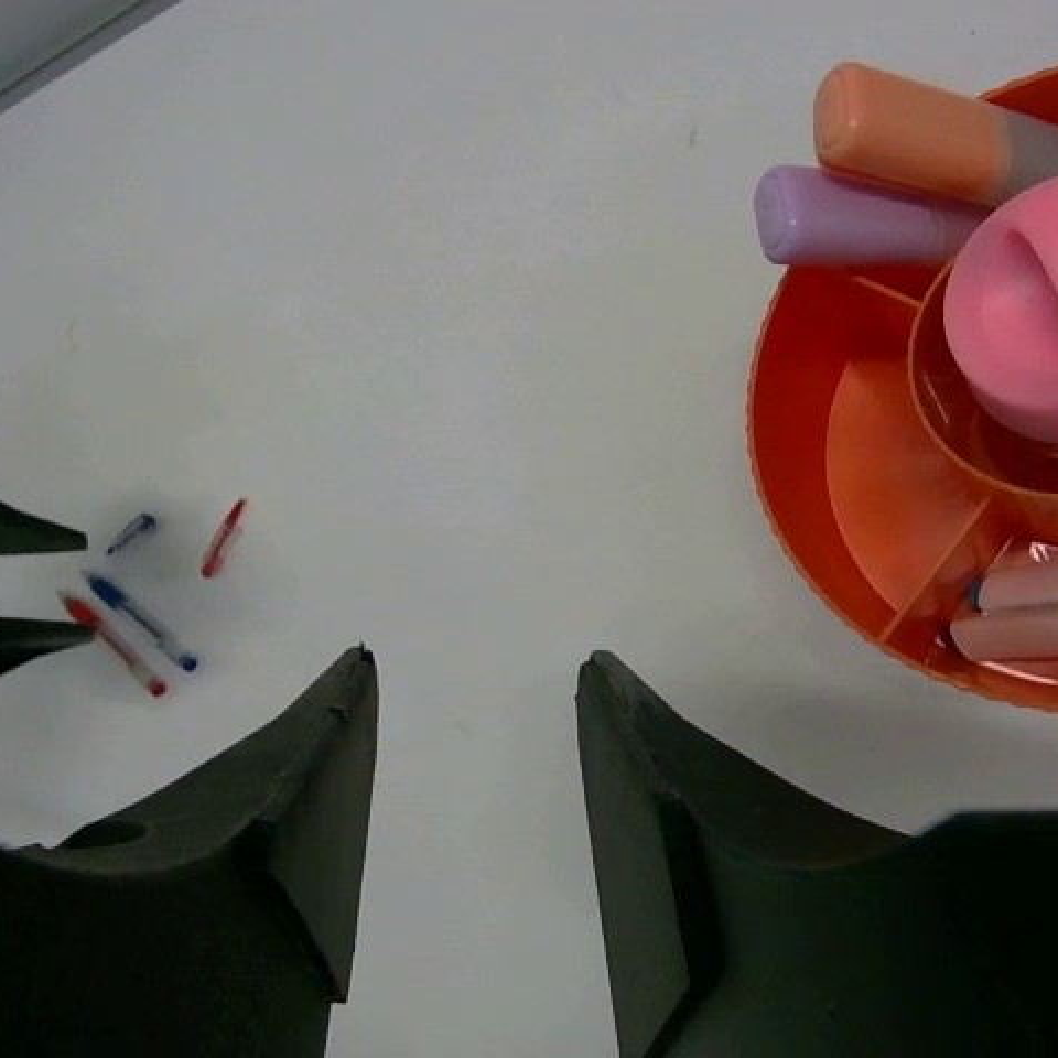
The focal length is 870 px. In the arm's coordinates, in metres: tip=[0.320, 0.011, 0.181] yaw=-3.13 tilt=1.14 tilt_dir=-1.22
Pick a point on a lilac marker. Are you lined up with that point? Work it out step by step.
Lilac marker: at (818, 219)
Where the gripper would land if lowered vertically: (809, 675)
Error right in the picture ≈ 0.045 m
Error up in the picture ≈ 0.103 m
Picture right, in the arm's axes = (cos(yaw), sin(yaw)) = (cos(-3.13), sin(-3.13)) = (-1.000, -0.012)
Picture up, in the arm's axes = (-sin(yaw), cos(yaw)) = (0.012, -1.000)
Move = error right · picture right + error up · picture up = 0.045 · (-1.000, -0.012) + 0.103 · (0.012, -1.000) = (-0.044, -0.104) m
Goal = tip + move = (0.320, 0.011) + (-0.044, -0.104) = (0.276, -0.093) m
Distance to move = √((-0.044)² + (-0.104)²) = 0.113 m
Lined up (within 0.02 m)? 0.113 ≥ 0.02, so no
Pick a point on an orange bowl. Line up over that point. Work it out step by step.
Orange bowl: at (878, 512)
Where the gripper would land if lowered vertically: (809, 675)
Error right in the picture ≈ 0.033 m
Error up in the picture ≈ 0.051 m
Picture right, in the arm's axes = (cos(yaw), sin(yaw)) = (cos(-3.13), sin(-3.13)) = (-1.000, -0.012)
Picture up, in the arm's axes = (-sin(yaw), cos(yaw)) = (0.012, -1.000)
Move = error right · picture right + error up · picture up = 0.033 · (-1.000, -0.012) + 0.051 · (0.012, -1.000) = (-0.032, -0.051) m
Goal = tip + move = (0.320, 0.011) + (-0.032, -0.051) = (0.288, -0.040) m
Distance to move = √((-0.032)² + (-0.051)²) = 0.060 m
Lined up to begin with (within 0.02 m)? 0.060 ≥ 0.02, so no
